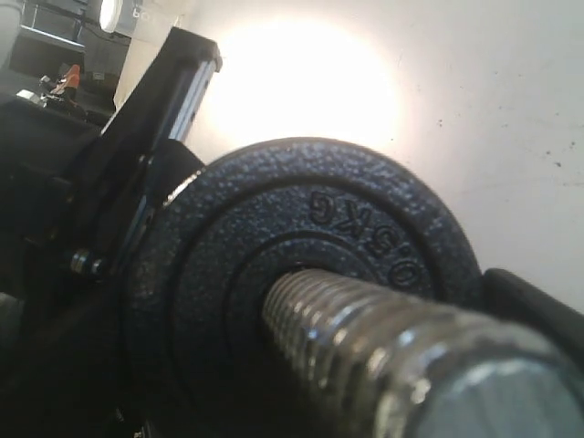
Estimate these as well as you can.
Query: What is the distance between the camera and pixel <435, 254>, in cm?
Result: It's 9.9 cm away.
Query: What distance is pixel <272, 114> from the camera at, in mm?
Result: Looks like 370 mm.
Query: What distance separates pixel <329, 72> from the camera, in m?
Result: 0.309 m or so.
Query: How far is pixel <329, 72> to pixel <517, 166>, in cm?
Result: It comes to 16.4 cm.
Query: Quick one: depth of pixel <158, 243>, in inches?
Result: Its depth is about 3.7 in.
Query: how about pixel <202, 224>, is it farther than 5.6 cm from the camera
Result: yes
